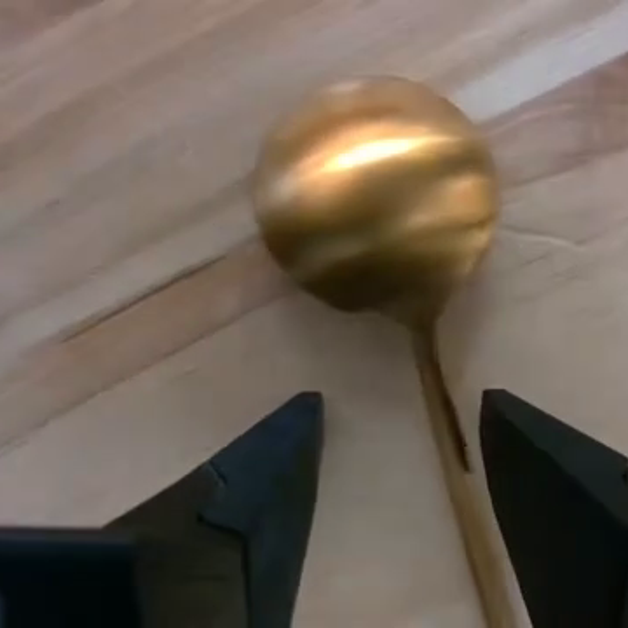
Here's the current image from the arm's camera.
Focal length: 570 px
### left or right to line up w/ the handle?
right

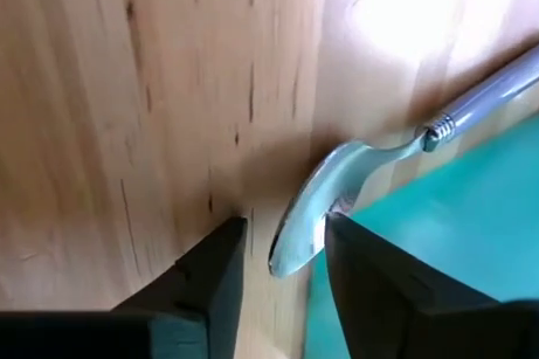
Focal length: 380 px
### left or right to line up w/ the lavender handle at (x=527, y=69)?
right

